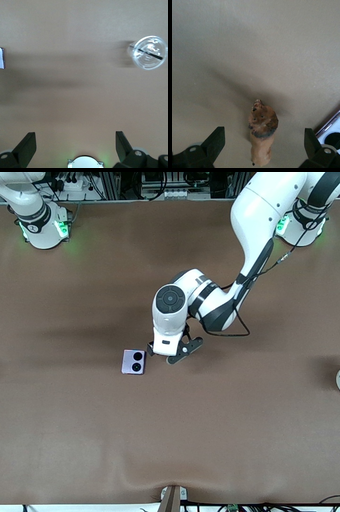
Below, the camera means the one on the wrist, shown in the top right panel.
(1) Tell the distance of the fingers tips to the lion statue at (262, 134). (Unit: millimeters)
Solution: It measures 15 millimeters.
